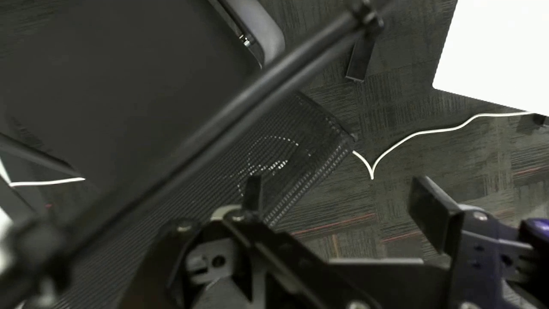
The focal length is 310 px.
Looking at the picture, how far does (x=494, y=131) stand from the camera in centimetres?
128.1

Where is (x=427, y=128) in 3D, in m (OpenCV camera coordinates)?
(0.606, -0.107, 1.271)

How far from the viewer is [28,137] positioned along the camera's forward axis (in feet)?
3.619

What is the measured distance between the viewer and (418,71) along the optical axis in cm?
121.4

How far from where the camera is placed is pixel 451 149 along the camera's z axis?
4.244 feet

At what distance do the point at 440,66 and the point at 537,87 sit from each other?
14.1 cm

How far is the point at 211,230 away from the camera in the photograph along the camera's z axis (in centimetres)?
11.8

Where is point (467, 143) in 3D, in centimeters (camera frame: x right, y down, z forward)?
(78.1, -4.6, 129.0)

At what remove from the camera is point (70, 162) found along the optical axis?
746 mm

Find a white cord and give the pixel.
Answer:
[450,129]

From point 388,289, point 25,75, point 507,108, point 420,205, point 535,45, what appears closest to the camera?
point 388,289

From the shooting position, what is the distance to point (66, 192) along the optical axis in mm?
1175

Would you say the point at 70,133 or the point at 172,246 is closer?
the point at 172,246

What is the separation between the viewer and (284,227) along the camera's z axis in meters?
1.311

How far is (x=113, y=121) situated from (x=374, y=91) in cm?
91.6

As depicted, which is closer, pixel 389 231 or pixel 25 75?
pixel 25 75

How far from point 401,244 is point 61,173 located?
138.4cm

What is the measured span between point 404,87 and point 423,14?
267 millimetres
